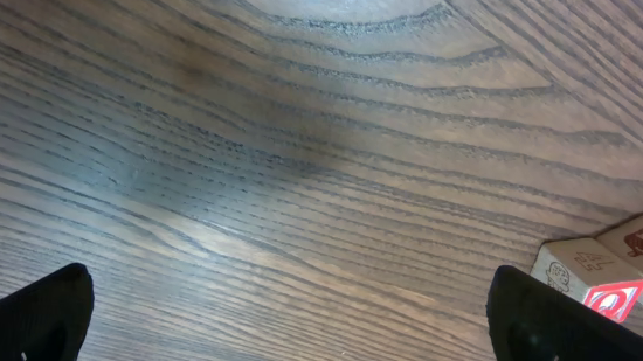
1. What's the lateral misalignment of the red-faced cube located at column 578, row 266 relative to the jaws in inches? Roughly is fine. Say it as you would aloud.
Right six inches.
